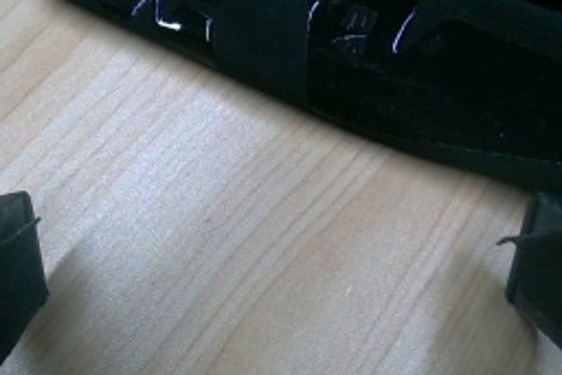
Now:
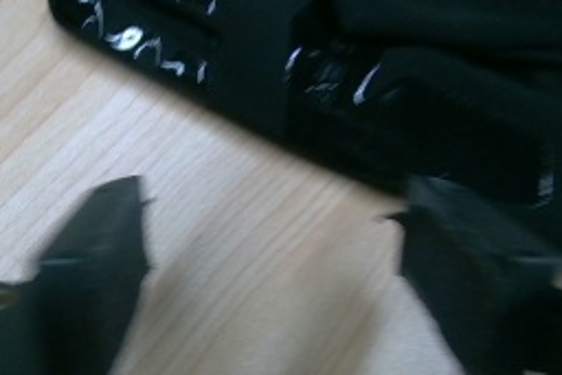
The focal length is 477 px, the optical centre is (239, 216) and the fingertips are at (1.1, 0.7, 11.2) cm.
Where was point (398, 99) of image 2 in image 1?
[442, 48]
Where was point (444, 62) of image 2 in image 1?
[494, 4]
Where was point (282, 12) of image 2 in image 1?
out of view
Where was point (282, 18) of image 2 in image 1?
out of view
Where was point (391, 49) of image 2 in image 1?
out of view
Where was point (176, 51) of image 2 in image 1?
[177, 6]
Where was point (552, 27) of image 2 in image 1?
out of view
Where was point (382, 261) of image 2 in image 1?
[429, 241]
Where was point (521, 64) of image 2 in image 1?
out of view
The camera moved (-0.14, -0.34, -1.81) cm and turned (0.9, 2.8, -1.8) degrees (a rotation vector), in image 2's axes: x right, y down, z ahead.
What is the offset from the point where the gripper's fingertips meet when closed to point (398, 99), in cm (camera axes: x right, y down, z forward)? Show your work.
Match in image 1: (442, 48)
Lens distortion: small
Without the rotation = (442, 48) rotated by (-0.9, -2.8, 1.8) degrees = (419, 65)
Shift in y = 65 − 99 = -34 px
Pixels from centre = 65 − 216 = -151 px
Depth = (focal length × move down − pixels from centre × move ahead) / shift = (477 × (-0.34) − (-151) × (-1.81)) / (-34) = (-162.18 − 273.31) / (-34) = -435.49 / (-34) = 12.8 cm
Right of the camera = (x − centre x) × depth / focal length = (398 − 239) × 12.8 / 477 = 4.3 cm
Down from the camera = (y − centre y) × depth / focal length = (99 − 216) × 12.8 / 477 = -3.1 cm
Offset = (right, down, depth) − fingertips = (4.3, -3.1, 12.8) − (1.1, 0.7, 11.2) = (3.2, -3.8, 1.6) cm
Is that point where the fingertips would close? no
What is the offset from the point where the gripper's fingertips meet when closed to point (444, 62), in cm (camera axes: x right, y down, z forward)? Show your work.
Match in image 1: (494, 4)
Lens distortion: small
Without the rotation = (494, 4) rotated by (-0.9, -2.8, 1.8) degrees = (469, 25)
Shift in y = 25 − 62 = -37 px
Pixels from centre = 25 − 216 = -191 px
Depth = (focal length × move down − pixels from centre × move ahead) / shift = (477 × (-0.34) − (-191) × (-1.81)) / (-37) = (-162.18 − 345.71) / (-37) = -507.89 / (-37) = 13.7 cm
Right of the camera = (x − centre x) × depth / focal length = (444 − 239) × 13.7 / 477 = 5.9 cm
Down from the camera = (y − centre y) × depth / focal length = (62 − 216) × 13.7 / 477 = -4.4 cm
Offset = (right, down, depth) − fingertips = (5.9, -4.4, 13.7) − (1.1, 0.7, 11.2) = (4.8, -5.1, 2.5) cm
Is that point where the fingertips would close? no
